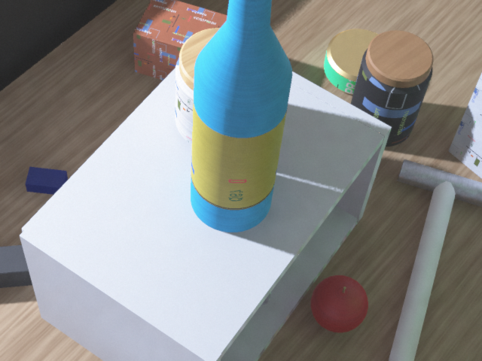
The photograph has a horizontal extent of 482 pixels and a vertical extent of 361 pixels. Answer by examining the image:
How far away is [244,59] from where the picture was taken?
705 millimetres

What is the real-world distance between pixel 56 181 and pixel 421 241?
0.412m

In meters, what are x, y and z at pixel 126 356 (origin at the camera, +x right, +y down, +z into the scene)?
(-0.110, 0.171, 0.938)

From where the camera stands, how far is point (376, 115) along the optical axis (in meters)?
1.110

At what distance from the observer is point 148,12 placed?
115.8 cm

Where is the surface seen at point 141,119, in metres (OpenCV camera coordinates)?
(-0.097, -0.059, 0.947)

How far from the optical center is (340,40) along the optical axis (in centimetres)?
120.3

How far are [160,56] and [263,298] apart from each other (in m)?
0.412

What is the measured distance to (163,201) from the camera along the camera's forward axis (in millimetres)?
899

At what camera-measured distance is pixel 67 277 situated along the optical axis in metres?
0.873

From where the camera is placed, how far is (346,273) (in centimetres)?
106.7

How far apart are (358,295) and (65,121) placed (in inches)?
16.15

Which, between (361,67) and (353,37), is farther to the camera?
(353,37)

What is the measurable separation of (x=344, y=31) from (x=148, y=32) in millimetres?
249

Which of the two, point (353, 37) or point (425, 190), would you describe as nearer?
point (425, 190)

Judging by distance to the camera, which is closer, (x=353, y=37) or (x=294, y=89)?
(x=294, y=89)

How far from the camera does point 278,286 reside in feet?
3.408
